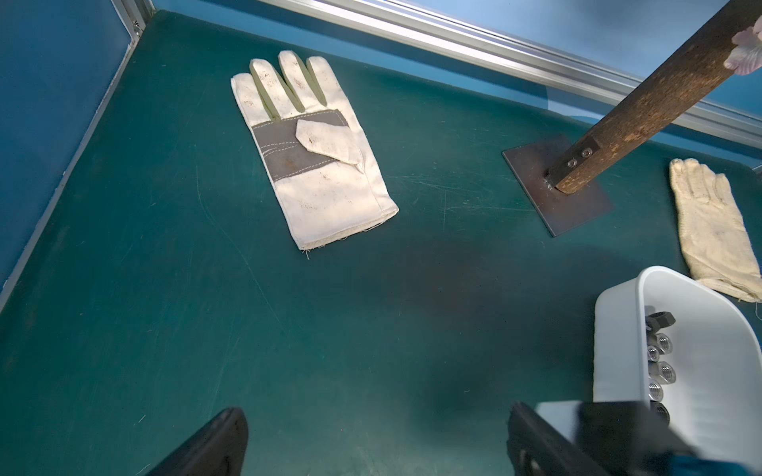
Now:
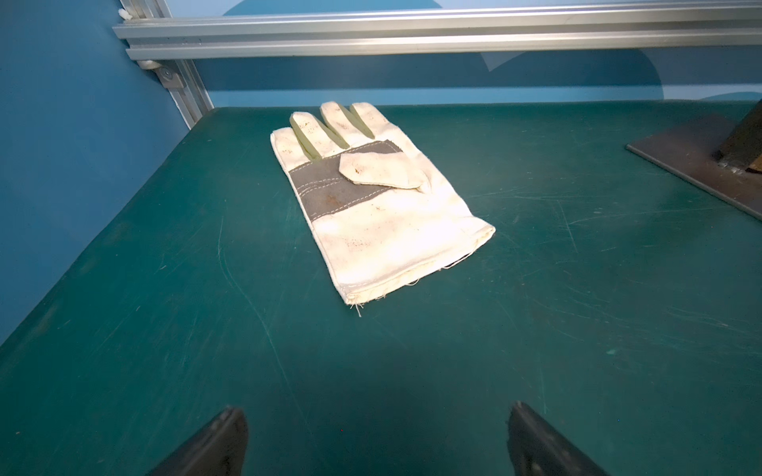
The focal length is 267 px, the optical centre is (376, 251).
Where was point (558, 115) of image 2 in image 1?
[472, 112]
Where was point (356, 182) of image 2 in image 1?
[309, 150]
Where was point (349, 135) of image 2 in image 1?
[305, 98]
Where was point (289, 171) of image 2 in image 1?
[252, 127]
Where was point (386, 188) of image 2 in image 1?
[332, 160]
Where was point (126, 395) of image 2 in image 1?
[153, 294]
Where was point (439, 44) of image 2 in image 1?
[392, 28]
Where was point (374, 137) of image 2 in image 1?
[326, 104]
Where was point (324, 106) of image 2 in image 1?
[282, 56]
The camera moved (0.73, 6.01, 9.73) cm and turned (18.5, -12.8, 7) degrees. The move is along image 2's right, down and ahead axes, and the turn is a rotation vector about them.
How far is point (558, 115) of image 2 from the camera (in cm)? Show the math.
Match in image 1: (472, 112)
Lens distortion: small, but non-square pixels can throw off triangulation
Depth: about 30.3 cm
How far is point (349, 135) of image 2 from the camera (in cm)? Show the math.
Match in image 1: (305, 98)
Lens distortion: small, but non-square pixels can throw off triangulation
Depth: about 28.3 cm
